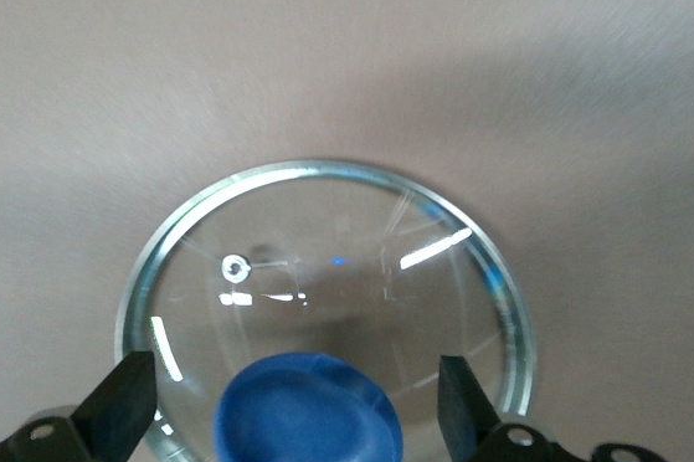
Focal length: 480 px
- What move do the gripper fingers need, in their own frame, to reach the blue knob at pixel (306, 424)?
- 0.1 inches to the right, 0.3 inches down and 0.5 inches back
